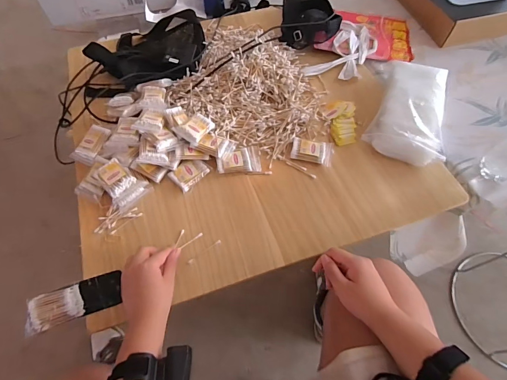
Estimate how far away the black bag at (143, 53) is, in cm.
89.7
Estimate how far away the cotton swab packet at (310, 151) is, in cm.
74.9
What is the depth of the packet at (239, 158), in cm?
73.6
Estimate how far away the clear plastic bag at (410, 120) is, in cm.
77.3
